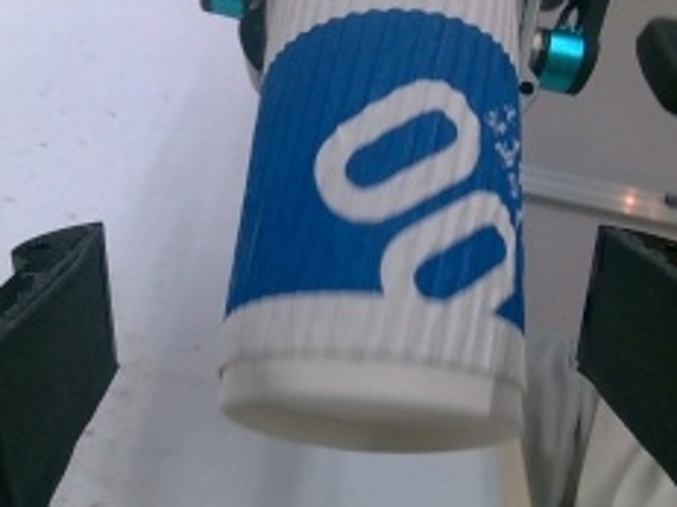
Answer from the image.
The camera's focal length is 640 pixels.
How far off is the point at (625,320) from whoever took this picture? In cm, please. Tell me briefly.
Estimated at 10.0 cm.
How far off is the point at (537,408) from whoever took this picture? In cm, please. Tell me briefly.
Estimated at 35.3 cm.
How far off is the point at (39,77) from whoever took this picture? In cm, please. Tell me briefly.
Estimated at 35.7 cm.
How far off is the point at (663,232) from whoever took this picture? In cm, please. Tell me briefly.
Estimated at 127.6 cm.
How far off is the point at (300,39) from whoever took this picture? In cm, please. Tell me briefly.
Estimated at 12.0 cm.
